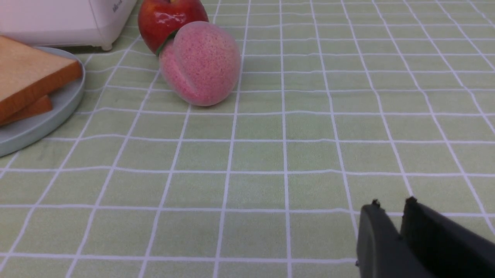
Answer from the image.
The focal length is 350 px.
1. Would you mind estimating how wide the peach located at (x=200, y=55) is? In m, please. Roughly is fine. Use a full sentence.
The peach located at (x=200, y=55) measures 0.07 m across.
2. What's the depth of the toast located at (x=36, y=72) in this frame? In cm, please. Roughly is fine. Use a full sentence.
The distance between the lens and the toast located at (x=36, y=72) is 35 cm.
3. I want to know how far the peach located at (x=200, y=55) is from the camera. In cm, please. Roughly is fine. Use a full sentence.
From where the picture was taken, the peach located at (x=200, y=55) is about 32 cm away.
